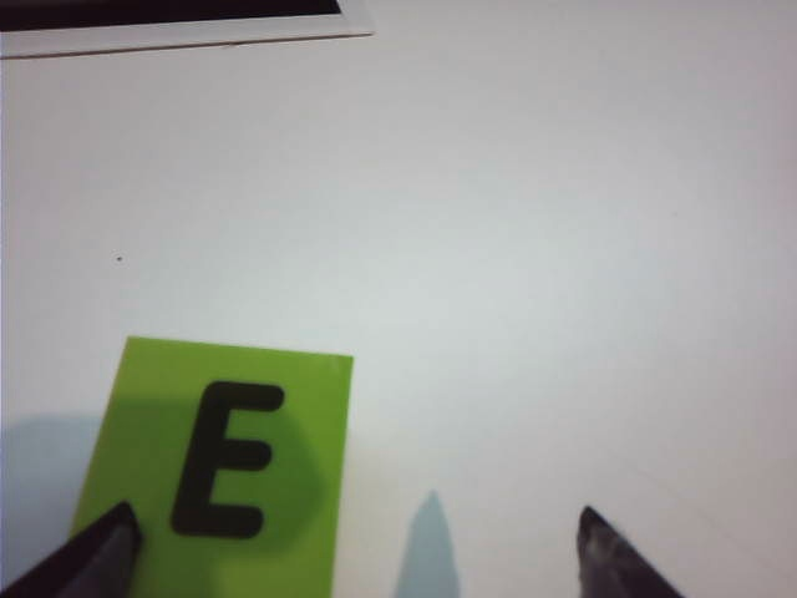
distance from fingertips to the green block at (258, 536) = 2.4 cm
